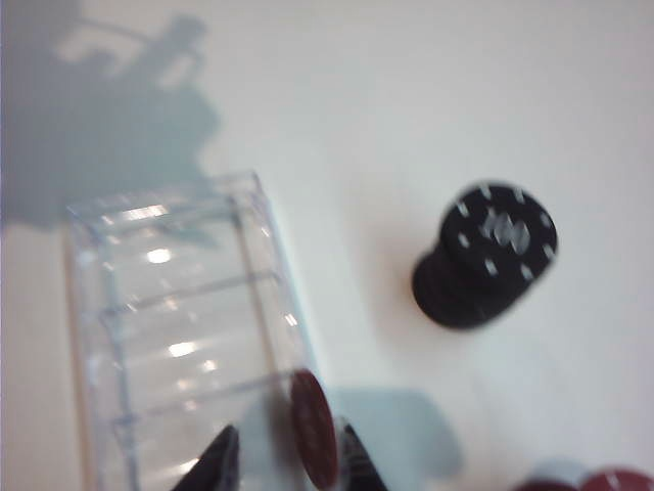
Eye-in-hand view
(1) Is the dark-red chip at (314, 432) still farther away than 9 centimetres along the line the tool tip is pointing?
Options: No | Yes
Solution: No
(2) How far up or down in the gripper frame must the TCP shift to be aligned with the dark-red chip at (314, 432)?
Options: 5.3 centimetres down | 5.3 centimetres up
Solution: 5.3 centimetres down
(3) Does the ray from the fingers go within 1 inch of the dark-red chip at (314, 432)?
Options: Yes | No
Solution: No
